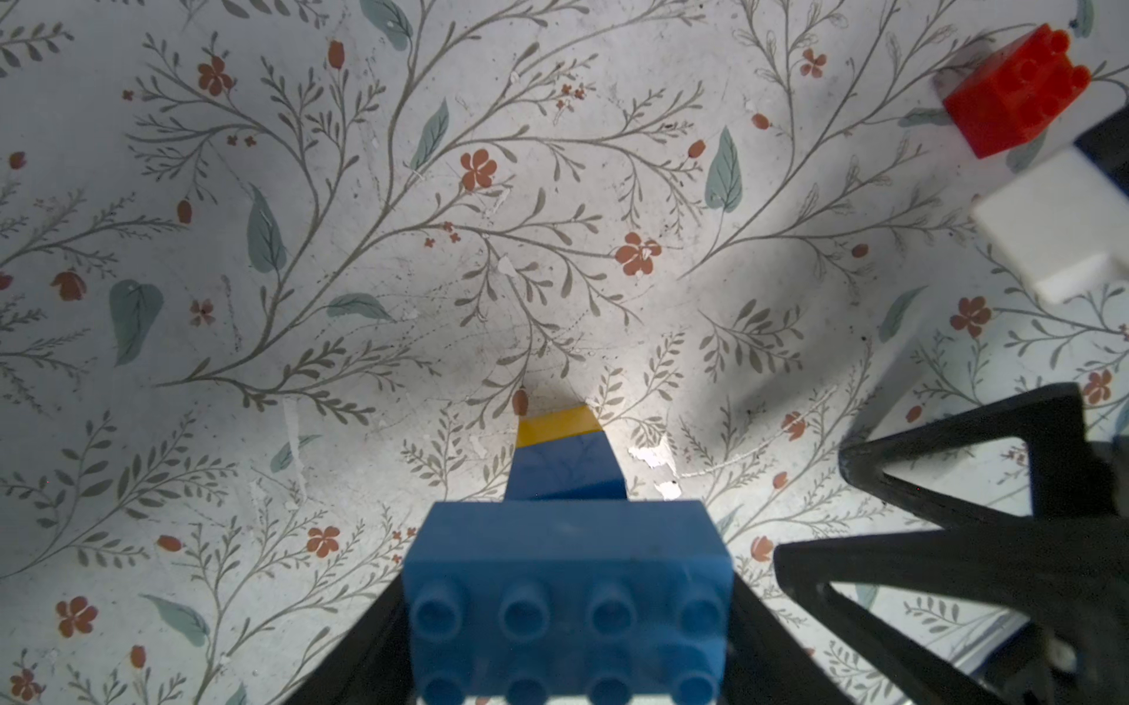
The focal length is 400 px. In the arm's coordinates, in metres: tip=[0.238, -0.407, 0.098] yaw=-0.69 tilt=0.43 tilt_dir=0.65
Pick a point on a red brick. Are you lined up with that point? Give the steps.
Red brick: pixel (1019, 92)
Spot straight below the gripper: (564, 576)
Offset right in the image ≈ 0.195 m
Offset up in the image ≈ 0.145 m
Image right, in the arm's axes = (cos(yaw), sin(yaw)) = (cos(-0.69), sin(-0.69)) = (0.771, -0.637)
Image up, in the arm's axes = (-sin(yaw), cos(yaw)) = (0.637, 0.771)
Move = offset right × image right + offset up × image up = 0.195 × (0.771, -0.637) + 0.145 × (0.637, 0.771) = (0.243, -0.012) m
New position = tip + move = (0.238, -0.407) + (0.243, -0.012) = (0.481, -0.419) m
Distance to move = √(0.243² + (-0.012)²) = 0.243 m
Lined up (within 0.02 m)? 0.243 ≥ 0.02, so no
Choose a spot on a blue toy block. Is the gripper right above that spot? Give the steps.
Blue toy block: pixel (568, 586)
Spot straight below the gripper: (564, 576)
Offset right in the image ≈ -0.002 m
Offset up in the image ≈ 0.013 m (measured in the arm's xy plane; from this camera angle, the point appears below the landing spot)
Image right, in the arm's axes = (cos(yaw), sin(yaw)) = (cos(-0.69), sin(-0.69)) = (0.771, -0.637)
Image up, in the arm's axes = (-sin(yaw), cos(yaw)) = (0.637, 0.771)
Move = offset right × image right + offset up × image up = -0.002 × (0.771, -0.637) + 0.013 × (0.637, 0.771) = (0.007, 0.011) m
New position = tip + move = (0.238, -0.407) + (0.007, 0.011) = (0.245, -0.396) m
Distance to move = √(0.007² + 0.011²) = 0.013 m
Lined up (within 0.02 m)? 0.013 < 0.02, so yes
